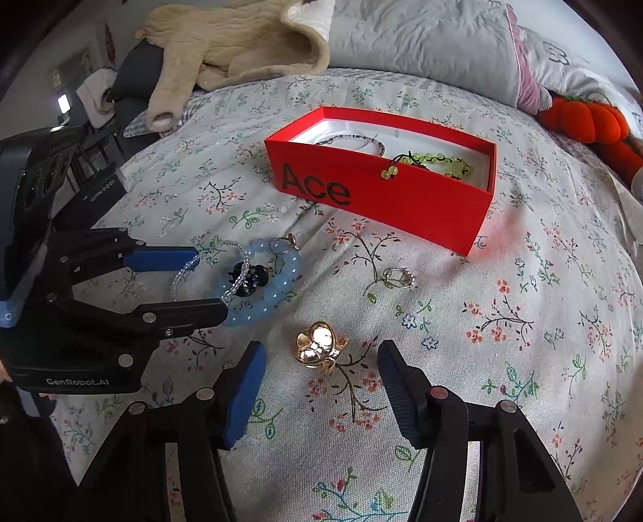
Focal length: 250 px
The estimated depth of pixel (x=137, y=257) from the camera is 5.4 inches.
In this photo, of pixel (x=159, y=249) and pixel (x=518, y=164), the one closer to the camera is pixel (x=159, y=249).
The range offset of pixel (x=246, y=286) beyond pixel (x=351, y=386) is 1.7 inches.
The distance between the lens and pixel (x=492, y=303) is 5.4 inches.
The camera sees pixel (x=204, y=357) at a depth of 5.5 inches.
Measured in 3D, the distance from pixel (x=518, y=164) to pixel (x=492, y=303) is 11.3 inches.
